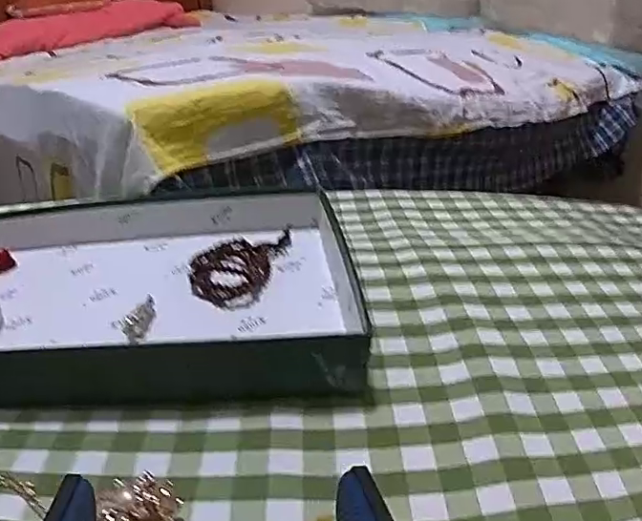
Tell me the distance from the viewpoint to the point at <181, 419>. 26.3 centimeters.
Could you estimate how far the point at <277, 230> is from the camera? 45.8 centimeters.
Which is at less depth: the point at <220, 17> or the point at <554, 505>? The point at <554, 505>.
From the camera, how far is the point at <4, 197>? 110.2 centimeters.
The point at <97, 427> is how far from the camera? 25.5 centimeters.
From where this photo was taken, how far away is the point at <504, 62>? 127.3 centimeters.
